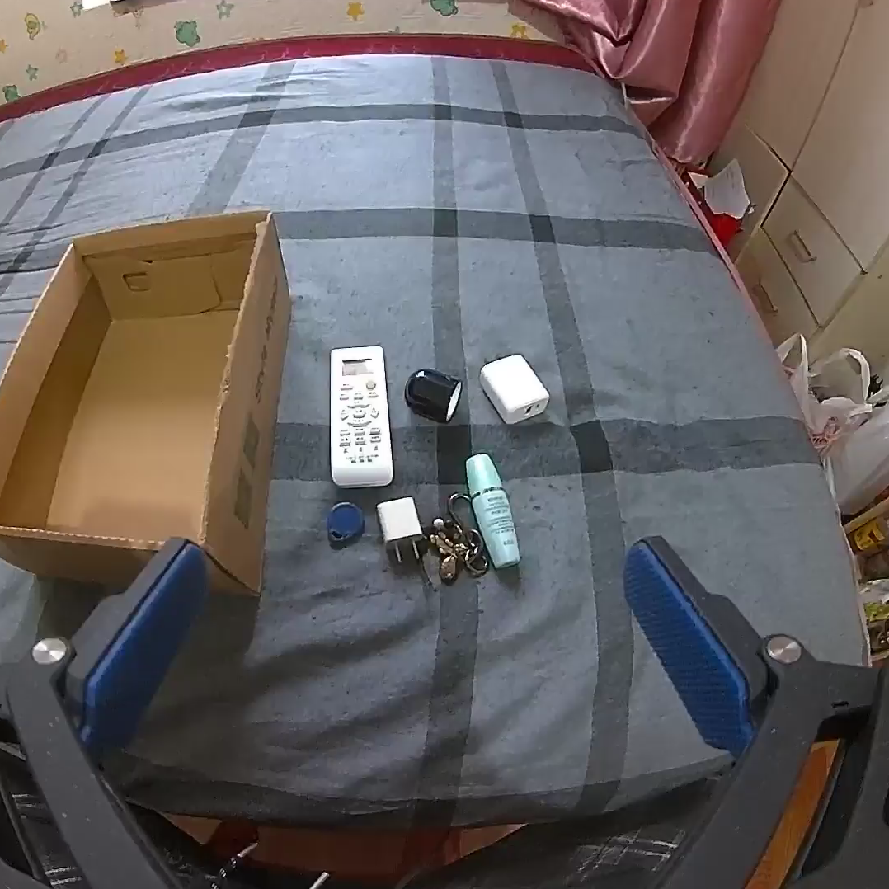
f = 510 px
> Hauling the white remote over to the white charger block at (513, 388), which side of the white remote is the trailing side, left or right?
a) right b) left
b)
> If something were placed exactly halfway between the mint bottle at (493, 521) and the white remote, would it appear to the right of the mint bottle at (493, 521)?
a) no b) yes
a)
